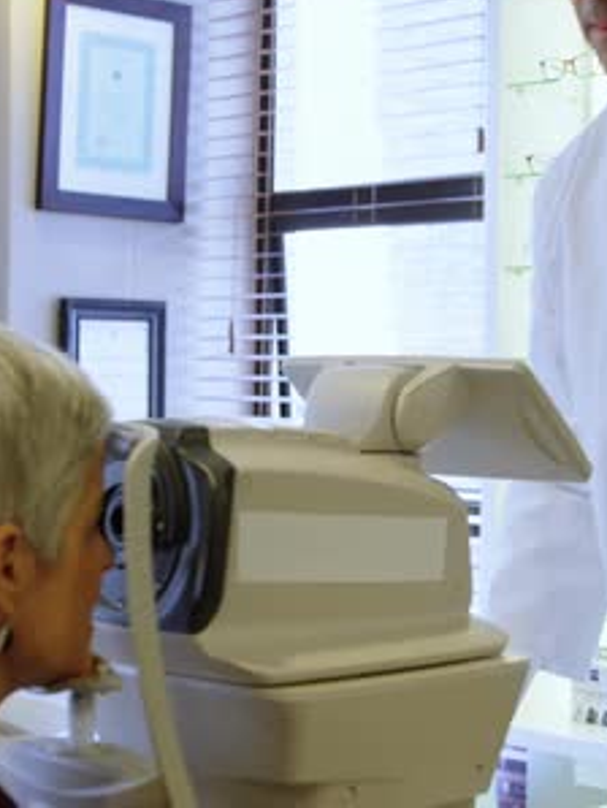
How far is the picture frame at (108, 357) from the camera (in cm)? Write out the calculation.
Opposite edges: (116, 298), (117, 418)
Physical size ≈ 24.0 cm
Apparent size = √((117 − 116)² + (418 − 298)²) = 120 px
Focal length ≈ 1580 px
Distance from the camera = focal length × physical size ÷ apparent size = 1580 × 24.0 ÷ 120 = 316.0 cm
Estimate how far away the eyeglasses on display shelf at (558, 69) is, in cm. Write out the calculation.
Opposite edges: (508, 82), (598, 71)
Physical size ≈ 15.0 cm
Apparent size = √((598 − 508)² + (82 − 71)²) = 91 px
Distance from the camera = focal length × physical size ÷ apparent size = 1580 × 15.0 ÷ 91 = 260.4 cm
